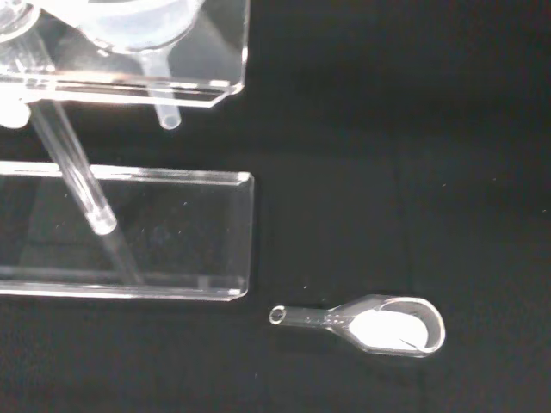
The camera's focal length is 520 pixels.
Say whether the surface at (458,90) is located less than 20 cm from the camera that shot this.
nope
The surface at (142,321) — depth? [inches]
roughly 13.1 in
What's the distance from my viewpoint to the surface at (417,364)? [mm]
roughly 328 mm
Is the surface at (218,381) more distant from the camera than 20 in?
nope
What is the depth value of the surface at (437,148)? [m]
roughly 0.414 m
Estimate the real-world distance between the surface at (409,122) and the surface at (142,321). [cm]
roughly 25.5 cm
